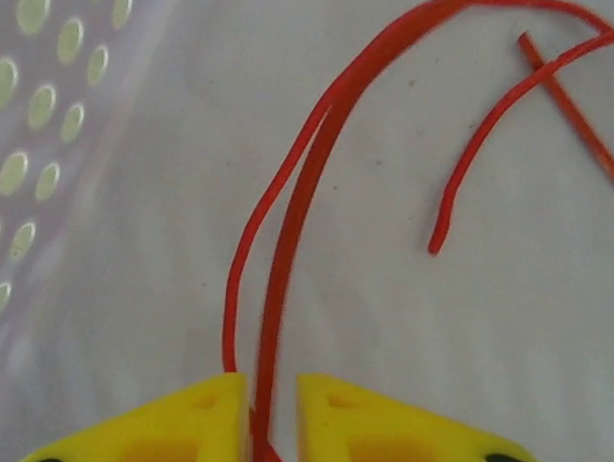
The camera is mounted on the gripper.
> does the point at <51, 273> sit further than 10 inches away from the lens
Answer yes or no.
no
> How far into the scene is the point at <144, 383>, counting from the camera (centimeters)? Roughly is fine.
The point at <144, 383> sits about 14 centimeters away.
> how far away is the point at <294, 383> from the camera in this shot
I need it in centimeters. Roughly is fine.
I'd say 14 centimeters.
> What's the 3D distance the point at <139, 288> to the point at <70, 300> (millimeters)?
~19 millimeters
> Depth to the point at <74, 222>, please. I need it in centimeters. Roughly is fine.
That's 13 centimeters.
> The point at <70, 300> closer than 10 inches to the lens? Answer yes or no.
yes
